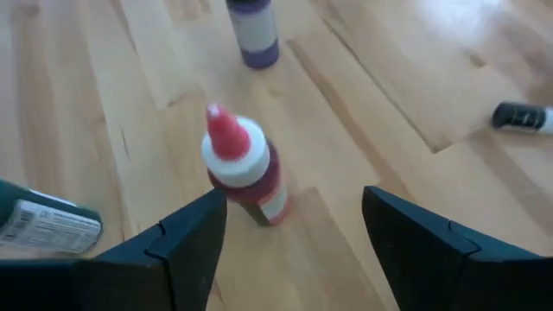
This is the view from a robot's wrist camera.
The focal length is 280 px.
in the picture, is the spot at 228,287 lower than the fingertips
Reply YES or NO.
YES
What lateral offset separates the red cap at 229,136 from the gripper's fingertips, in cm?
2.7 cm to the left
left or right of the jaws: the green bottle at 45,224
Left
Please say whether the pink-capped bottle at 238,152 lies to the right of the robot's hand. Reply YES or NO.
NO
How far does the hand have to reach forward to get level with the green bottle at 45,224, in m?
~0.041 m
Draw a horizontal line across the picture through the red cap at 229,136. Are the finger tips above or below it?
Below
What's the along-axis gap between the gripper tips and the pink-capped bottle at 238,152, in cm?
~0.6 cm
